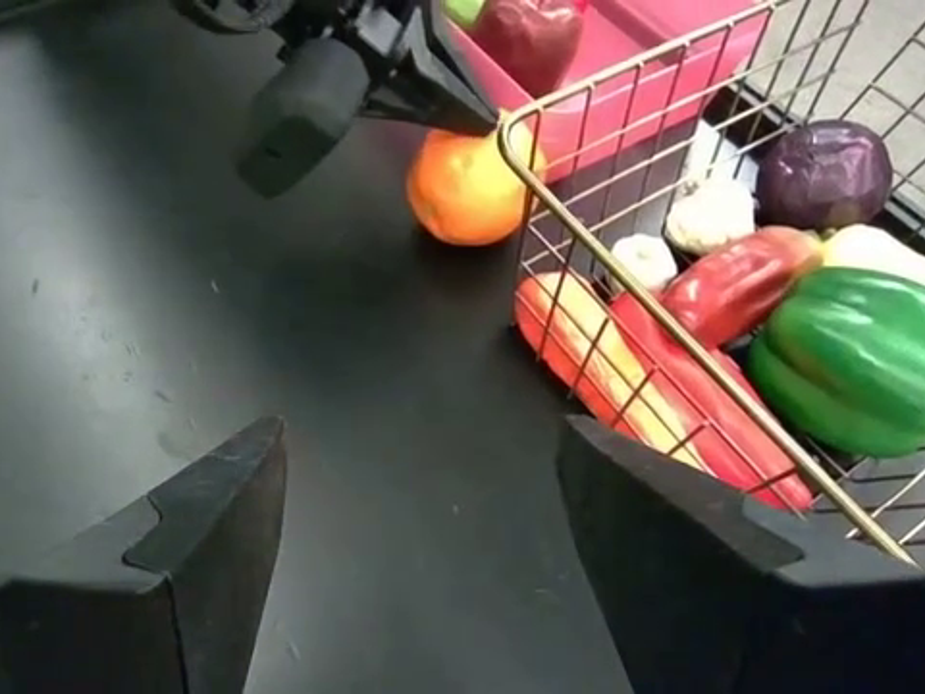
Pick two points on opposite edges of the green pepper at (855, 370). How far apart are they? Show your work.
True size: about 7.7 cm
Edge pixels: (818, 437), (907, 282)
Apparent size = sqrt((907 - 818)^2 + (437 - 282)^2) = 179 px
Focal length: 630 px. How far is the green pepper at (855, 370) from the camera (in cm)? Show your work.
Depth = focal length * true size / apparent size = 630 * 7.7 / 179 = 27.1 cm
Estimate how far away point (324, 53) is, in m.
0.234
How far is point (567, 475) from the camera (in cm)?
10.2
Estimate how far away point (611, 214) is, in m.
0.388
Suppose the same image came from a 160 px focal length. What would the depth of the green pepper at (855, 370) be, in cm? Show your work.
Depth = focal length * true size / apparent size = 160 * 7.7 / 179 = 6.9 cm
